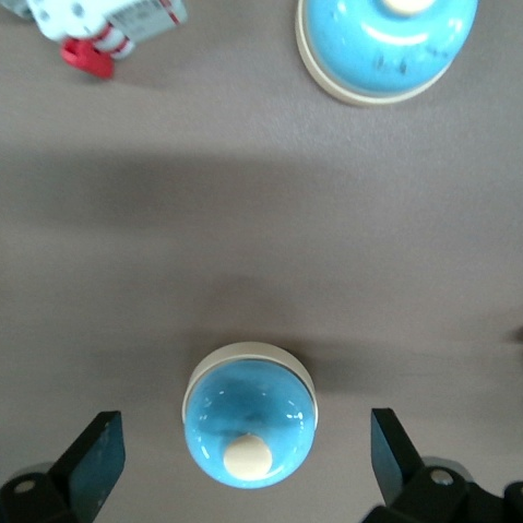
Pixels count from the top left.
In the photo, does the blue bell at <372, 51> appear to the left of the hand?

No.

